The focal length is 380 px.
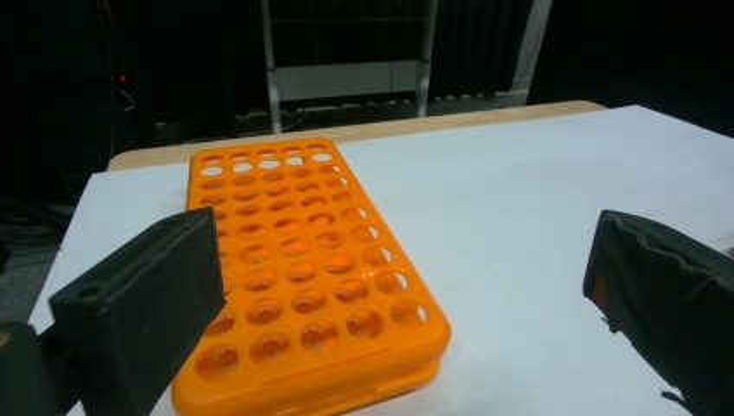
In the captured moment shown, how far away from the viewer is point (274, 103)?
5.581 feet

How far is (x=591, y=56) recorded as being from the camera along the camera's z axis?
1.250 metres

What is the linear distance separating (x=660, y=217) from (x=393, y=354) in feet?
1.082

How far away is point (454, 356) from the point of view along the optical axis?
0.733 ft

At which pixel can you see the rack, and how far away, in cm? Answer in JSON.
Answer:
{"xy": [296, 260], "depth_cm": 21.8}

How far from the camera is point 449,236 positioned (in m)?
0.321

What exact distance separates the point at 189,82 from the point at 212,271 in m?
1.831

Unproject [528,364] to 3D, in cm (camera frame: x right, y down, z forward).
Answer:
(9.5, 9.2, 22.0)

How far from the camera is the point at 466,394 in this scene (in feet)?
0.666

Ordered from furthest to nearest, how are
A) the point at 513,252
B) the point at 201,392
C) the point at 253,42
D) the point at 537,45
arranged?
the point at 537,45, the point at 253,42, the point at 513,252, the point at 201,392

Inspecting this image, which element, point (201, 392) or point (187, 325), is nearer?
point (187, 325)

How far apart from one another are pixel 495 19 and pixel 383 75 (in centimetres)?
99.0

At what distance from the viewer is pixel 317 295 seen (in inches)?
7.81

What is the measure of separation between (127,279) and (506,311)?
0.241 metres

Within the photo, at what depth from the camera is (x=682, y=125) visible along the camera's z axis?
566mm

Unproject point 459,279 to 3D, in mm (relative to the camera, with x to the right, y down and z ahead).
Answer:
(68, 52, 277)

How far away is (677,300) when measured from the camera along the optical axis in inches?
2.56

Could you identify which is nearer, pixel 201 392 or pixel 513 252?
pixel 201 392
